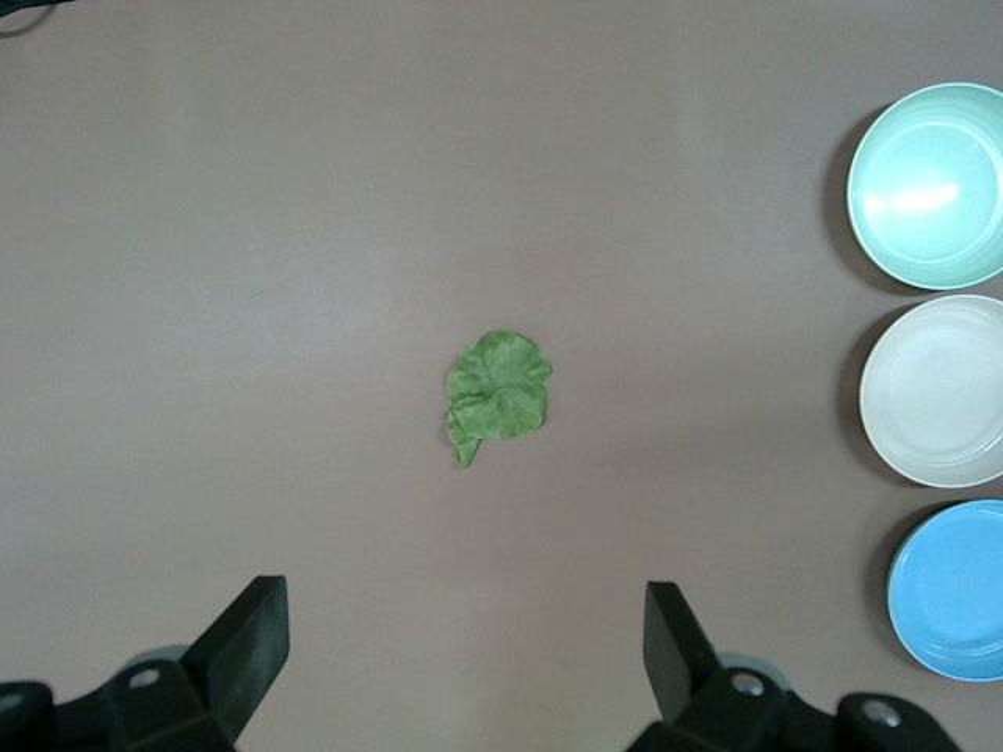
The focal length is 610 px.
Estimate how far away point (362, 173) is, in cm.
61.9
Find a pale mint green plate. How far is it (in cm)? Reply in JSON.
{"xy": [925, 188], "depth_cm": 60.6}
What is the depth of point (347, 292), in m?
0.63
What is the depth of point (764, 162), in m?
0.61
